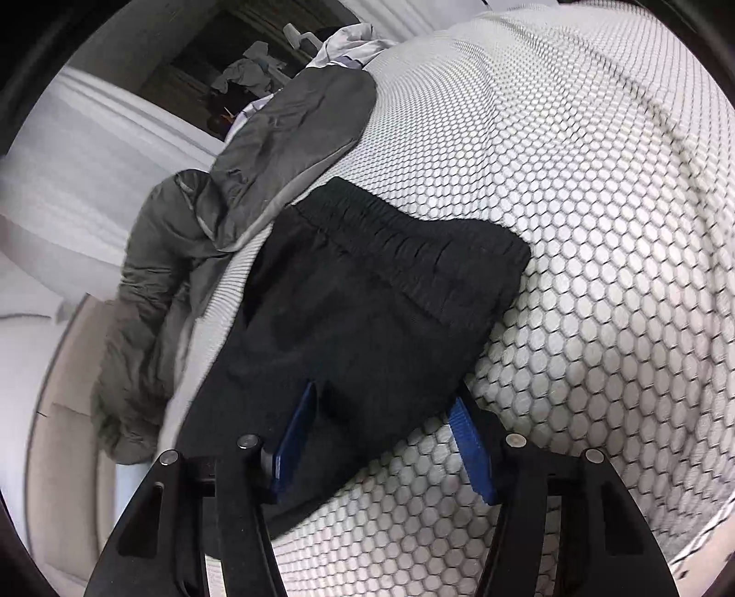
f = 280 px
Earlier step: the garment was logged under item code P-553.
is the surface at column 243, row 128 closer than 500 mm to the camera
Answer: nope
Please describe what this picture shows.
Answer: A gripper with two dark jaws and blue pads is positioned over a black garment with a gathered band, lying on a white patterned surface beside a bunched grey cloth.
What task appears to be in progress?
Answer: Handling a black garment
Please tell me the depth of the surface at column 189, row 177 as seen from the camera. Use millimetres. Reply in plain English.
Answer: Measured from the camera, the surface at column 189, row 177 is 585 mm away.
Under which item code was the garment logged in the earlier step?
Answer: P-553
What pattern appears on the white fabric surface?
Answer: A honeycomb-like pattern of dark outlines
Guess how far the bed cover near column 597, row 229 is from the lens. Use millimetres. Reply in plain English.
Answer: The image puts the bed cover near column 597, row 229 at a depth of 116 mm.
